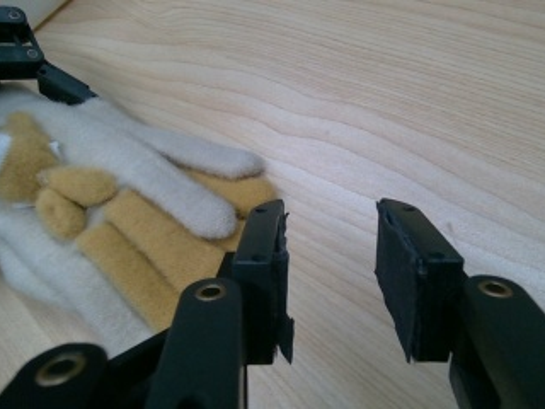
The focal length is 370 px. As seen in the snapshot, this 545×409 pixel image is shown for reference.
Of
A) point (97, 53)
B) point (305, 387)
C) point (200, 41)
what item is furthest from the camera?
point (97, 53)

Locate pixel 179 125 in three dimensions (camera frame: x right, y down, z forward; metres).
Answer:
(-0.053, -0.046, 0.220)

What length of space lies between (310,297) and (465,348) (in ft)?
0.292

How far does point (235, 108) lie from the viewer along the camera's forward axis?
214mm

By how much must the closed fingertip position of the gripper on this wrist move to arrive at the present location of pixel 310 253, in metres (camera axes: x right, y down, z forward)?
(-0.001, 0.015, 0.049)

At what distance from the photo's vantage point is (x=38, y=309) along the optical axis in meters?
0.186

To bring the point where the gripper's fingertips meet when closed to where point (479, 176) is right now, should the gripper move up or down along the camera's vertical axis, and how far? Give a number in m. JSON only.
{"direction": "up", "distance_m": 0.019}

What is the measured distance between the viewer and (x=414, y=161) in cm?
16.7

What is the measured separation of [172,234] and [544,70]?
189 mm

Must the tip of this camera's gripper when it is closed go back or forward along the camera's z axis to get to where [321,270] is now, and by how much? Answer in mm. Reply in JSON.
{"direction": "forward", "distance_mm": 44}

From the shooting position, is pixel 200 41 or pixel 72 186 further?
pixel 200 41

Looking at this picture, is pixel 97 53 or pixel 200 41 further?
pixel 97 53

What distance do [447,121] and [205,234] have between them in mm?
124

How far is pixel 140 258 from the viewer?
0.507 ft

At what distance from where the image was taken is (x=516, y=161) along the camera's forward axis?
0.152 meters

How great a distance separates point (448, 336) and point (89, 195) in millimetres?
151

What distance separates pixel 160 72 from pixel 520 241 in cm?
22.7

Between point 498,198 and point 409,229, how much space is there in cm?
9.6

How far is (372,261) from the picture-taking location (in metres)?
0.151

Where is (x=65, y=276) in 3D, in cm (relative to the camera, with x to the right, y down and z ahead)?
(-8.3, 2.9, 15.6)

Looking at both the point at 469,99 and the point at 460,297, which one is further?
the point at 469,99

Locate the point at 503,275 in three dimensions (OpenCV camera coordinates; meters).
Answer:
(0.088, 0.027, 0.134)

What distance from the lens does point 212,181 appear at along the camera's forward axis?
18.2 centimetres

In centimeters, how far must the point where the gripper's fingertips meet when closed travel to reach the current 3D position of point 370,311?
5.1

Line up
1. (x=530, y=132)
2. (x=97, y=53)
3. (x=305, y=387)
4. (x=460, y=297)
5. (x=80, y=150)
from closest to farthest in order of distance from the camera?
(x=460, y=297), (x=305, y=387), (x=530, y=132), (x=80, y=150), (x=97, y=53)

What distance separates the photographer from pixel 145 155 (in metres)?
0.178

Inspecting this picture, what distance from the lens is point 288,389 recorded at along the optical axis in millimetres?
138
